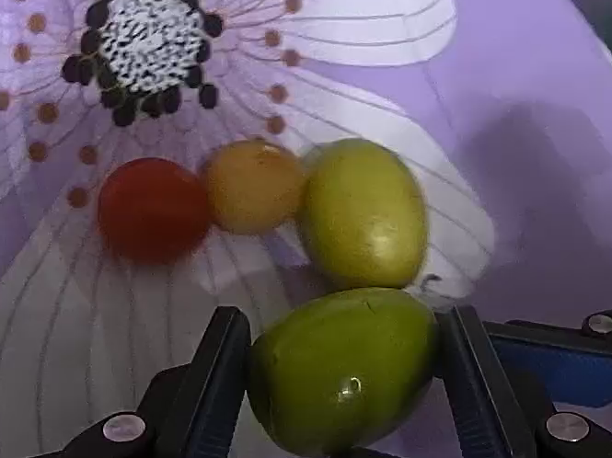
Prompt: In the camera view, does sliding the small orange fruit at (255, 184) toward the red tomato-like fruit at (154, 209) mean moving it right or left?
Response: Left

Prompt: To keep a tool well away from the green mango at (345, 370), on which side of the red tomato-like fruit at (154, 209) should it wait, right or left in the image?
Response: Left

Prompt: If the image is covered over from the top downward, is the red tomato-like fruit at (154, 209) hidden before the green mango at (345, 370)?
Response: Yes

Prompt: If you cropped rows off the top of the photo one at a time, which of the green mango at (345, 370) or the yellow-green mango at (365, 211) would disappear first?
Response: The yellow-green mango

